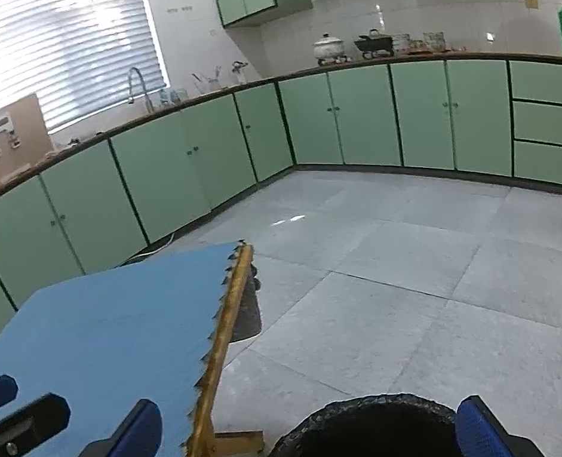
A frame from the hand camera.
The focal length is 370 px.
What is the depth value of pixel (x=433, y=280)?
~4.0 ft
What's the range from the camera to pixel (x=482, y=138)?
~6.0 ft
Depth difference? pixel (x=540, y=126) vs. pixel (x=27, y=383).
~3.8 ft
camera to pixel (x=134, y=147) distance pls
~6.4 ft
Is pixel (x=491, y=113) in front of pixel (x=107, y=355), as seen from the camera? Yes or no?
No
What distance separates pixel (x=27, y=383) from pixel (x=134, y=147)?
~5.7 ft
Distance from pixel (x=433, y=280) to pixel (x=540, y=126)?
~3.9 ft
